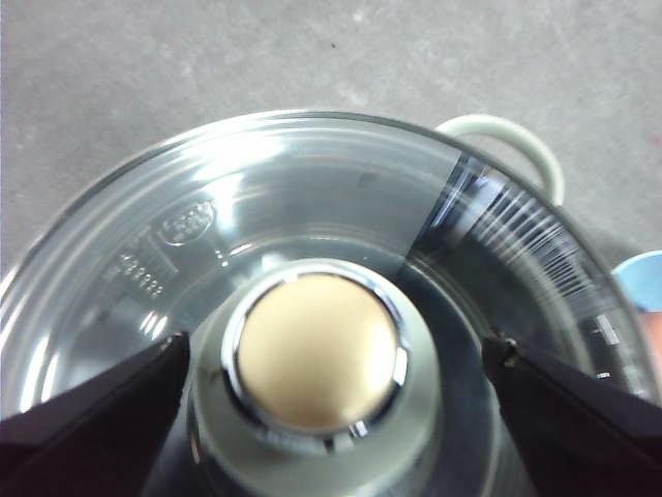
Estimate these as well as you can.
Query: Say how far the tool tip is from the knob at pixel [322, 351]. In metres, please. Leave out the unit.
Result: 0.013
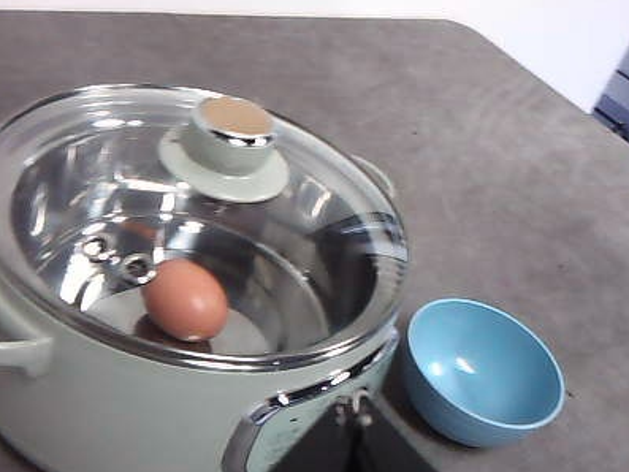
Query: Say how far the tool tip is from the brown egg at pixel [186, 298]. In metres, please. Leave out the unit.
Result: 0.304
